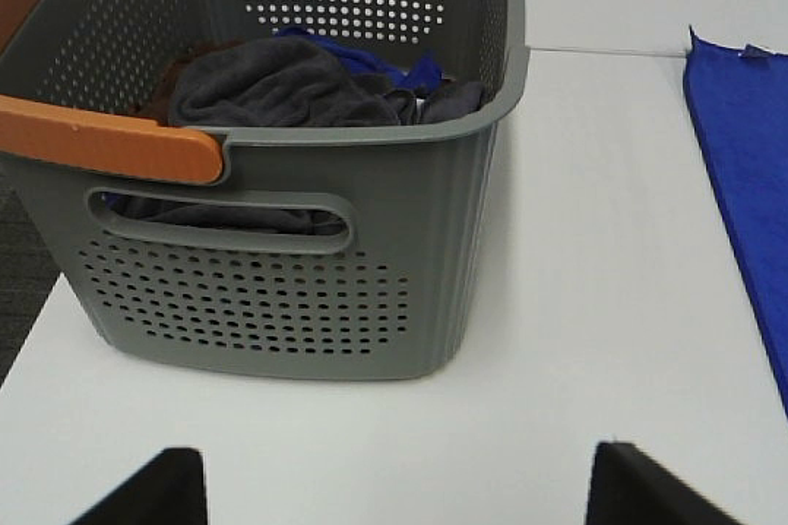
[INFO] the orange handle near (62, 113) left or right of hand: left
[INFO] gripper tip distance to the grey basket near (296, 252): 22.1 cm
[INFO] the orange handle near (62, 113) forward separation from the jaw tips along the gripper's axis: 19.6 cm
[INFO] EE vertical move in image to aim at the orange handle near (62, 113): up
